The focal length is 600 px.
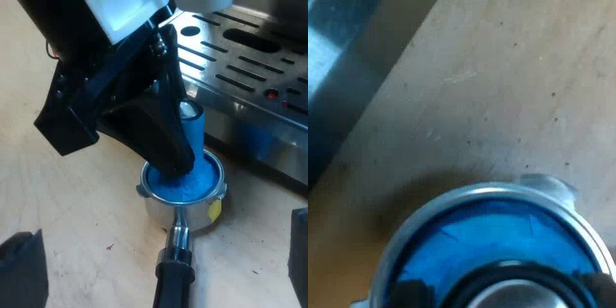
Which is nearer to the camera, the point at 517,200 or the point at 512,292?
the point at 512,292

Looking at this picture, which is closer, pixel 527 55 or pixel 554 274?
pixel 554 274

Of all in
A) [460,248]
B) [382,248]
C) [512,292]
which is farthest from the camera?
[382,248]

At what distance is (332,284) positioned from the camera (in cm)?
16.4

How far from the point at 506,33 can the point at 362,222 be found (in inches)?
2.66

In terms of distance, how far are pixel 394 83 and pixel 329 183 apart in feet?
0.11

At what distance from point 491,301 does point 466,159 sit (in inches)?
3.53

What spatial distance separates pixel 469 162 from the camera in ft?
0.56

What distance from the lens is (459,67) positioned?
0.17m

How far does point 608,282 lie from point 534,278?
33mm

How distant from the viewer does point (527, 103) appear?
6.85 inches

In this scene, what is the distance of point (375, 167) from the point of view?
0.549ft

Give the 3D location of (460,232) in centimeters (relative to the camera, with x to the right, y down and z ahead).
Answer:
(0.0, 1.7, 13.1)

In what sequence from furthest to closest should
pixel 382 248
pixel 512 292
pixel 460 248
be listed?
pixel 382 248, pixel 460 248, pixel 512 292

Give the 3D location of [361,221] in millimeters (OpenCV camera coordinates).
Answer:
(-28, 19, 166)

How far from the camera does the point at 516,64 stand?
0.17 meters

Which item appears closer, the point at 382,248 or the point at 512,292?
the point at 512,292

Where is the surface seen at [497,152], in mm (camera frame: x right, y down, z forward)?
(10, 0, 172)

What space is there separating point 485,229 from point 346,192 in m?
0.05

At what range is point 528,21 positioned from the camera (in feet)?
0.58

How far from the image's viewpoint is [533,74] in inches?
6.88

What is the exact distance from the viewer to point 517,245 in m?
0.12
